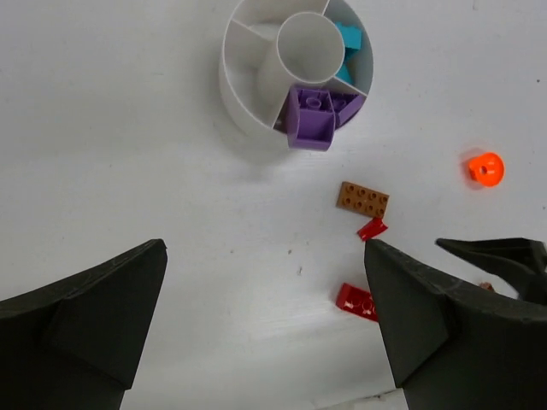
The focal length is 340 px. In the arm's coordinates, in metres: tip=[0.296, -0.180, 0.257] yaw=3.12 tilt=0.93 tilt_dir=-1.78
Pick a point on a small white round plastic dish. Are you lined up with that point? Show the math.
Small white round plastic dish: at (282, 43)
Spot straight below the gripper: (219, 228)
Offset right in the picture ≈ 0.046 m
Offset up in the picture ≈ 0.169 m
Picture right, in the arm's axes = (cos(yaw), sin(yaw)) = (cos(3.12), sin(3.12)) = (-1.000, 0.022)
Picture up, in the arm's axes = (-sin(yaw), cos(yaw)) = (-0.022, -1.000)
Move = offset right · picture right + offset up · picture up = 0.046 · (-1.000, 0.022) + 0.169 · (-0.022, -1.000) = (-0.050, -0.168) m
New position = tip + move = (0.296, -0.180) + (-0.050, -0.168) = (0.246, -0.348) m
Length of the move = √((-0.050)² + (-0.168)²) = 0.175 m
Lined up (within 0.02 m)? 0.175 ≥ 0.02, so no
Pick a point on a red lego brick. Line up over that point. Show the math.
Red lego brick: at (354, 299)
Spot straight below the gripper: (219, 228)
Offset right in the picture ≈ 0.161 m
Offset up in the picture ≈ -0.089 m
Picture right, in the arm's axes = (cos(yaw), sin(yaw)) = (cos(3.12), sin(3.12)) = (-1.000, 0.022)
Picture up, in the arm's axes = (-sin(yaw), cos(yaw)) = (-0.022, -1.000)
Move = offset right · picture right + offset up · picture up = 0.161 · (-1.000, 0.022) + (-0.089) · (-0.022, -1.000) = (-0.159, 0.093) m
New position = tip + move = (0.296, -0.180) + (-0.159, 0.093) = (0.137, -0.087) m
Length of the move = √((-0.159)² + 0.093²) = 0.184 m
Already lined up (within 0.02 m)? 0.184 ≥ 0.02, so no
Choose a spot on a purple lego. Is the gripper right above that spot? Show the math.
Purple lego: at (310, 120)
Spot straight below the gripper: (219, 228)
Offset right in the picture ≈ 0.063 m
Offset up in the picture ≈ 0.092 m
Picture right, in the arm's axes = (cos(yaw), sin(yaw)) = (cos(3.12), sin(3.12)) = (-1.000, 0.022)
Picture up, in the arm's axes = (-sin(yaw), cos(yaw)) = (-0.022, -1.000)
Move = offset right · picture right + offset up · picture up = 0.063 · (-1.000, 0.022) + 0.092 · (-0.022, -1.000) = (-0.065, -0.091) m
New position = tip + move = (0.296, -0.180) + (-0.065, -0.091) = (0.231, -0.271) m
Length of the move = √((-0.065)² + (-0.091)²) = 0.112 m
Lined up (within 0.02 m)? 0.112 ≥ 0.02, so no
